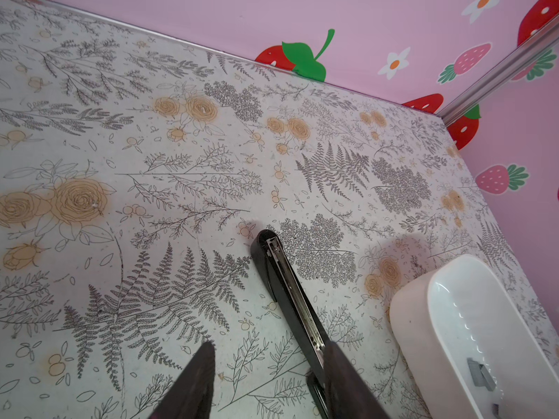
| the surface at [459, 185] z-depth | 52.6 cm. |
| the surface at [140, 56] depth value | 30.0 cm. |
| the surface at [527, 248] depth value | 53.7 cm. |
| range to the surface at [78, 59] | 26.1 cm. |
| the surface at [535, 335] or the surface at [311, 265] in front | The surface at [311, 265]. |
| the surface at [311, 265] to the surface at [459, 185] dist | 44.4 cm. |
